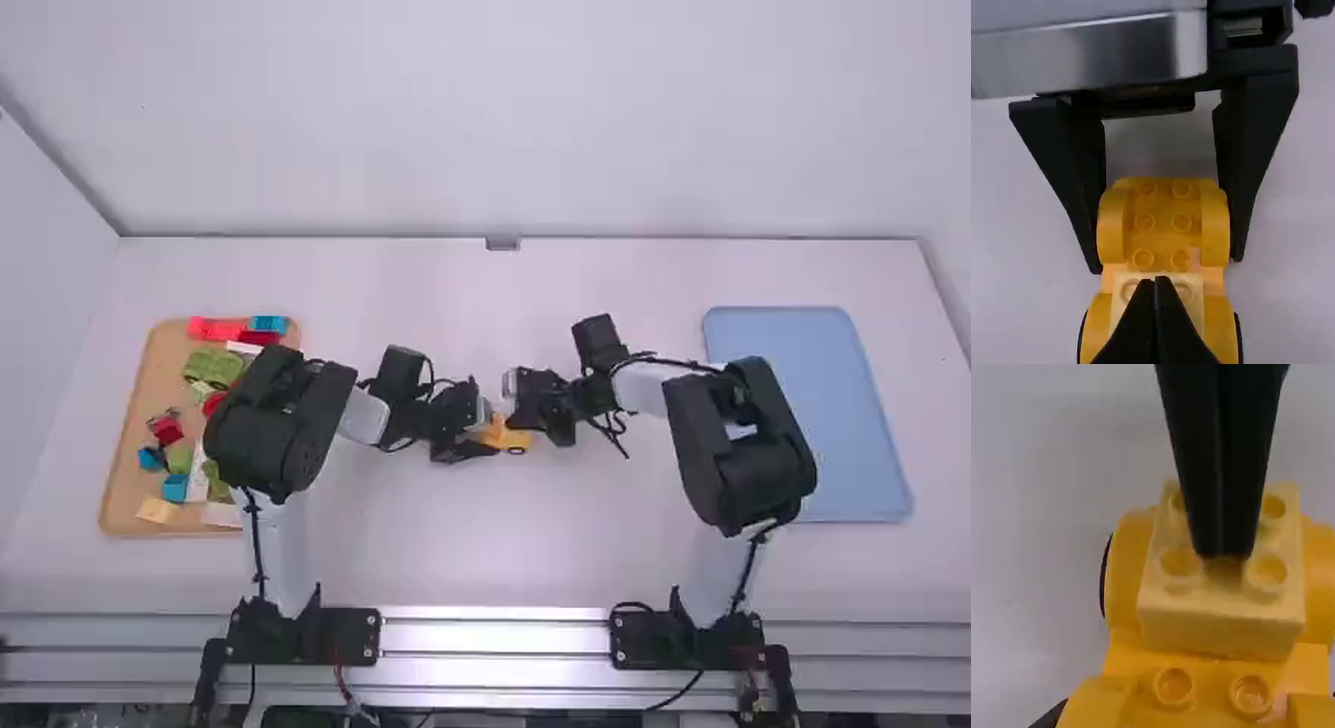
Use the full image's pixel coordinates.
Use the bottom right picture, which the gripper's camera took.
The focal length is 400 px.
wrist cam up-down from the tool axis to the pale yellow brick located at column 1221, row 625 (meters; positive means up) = +0.030
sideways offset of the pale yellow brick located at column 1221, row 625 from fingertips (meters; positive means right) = +0.003
